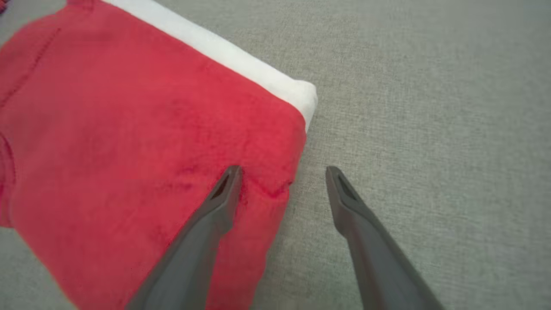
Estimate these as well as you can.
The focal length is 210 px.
**Question:** Compare the depth of the spot at pixel (x=194, y=239) and the spot at pixel (x=428, y=277). Which is farther?
**Answer:** The spot at pixel (x=428, y=277).

**Question:** Work out how far the spot at pixel (x=469, y=30) is from the camera's viewpoint. Give it in inches. No need to be exact.
**Answer:** 7 inches.

**Question:** please estimate depth for the spot at pixel (x=506, y=95)
Give it in inches. No need to be exact.
**Answer:** 6 inches.

**Question:** Tell which is farther away: the spot at pixel (x=466, y=137) or the spot at pixel (x=397, y=253).
**Answer:** The spot at pixel (x=466, y=137).

**Question:** Measure how far the spot at pixel (x=469, y=30) and the spot at pixel (x=428, y=277) are from each other. Give it in inches. No need to be exact.
**Answer:** 8 inches.

**Question:** Estimate the true distance between the spot at pixel (x=466, y=137) and the spot at pixel (x=435, y=42). Give it in inches. No need to be exact.
**Answer:** 4 inches.

**Question:** What's the distance to the spot at pixel (x=435, y=42) from the camera position? Give it in inches. No need to be exact.
**Answer:** 7 inches.

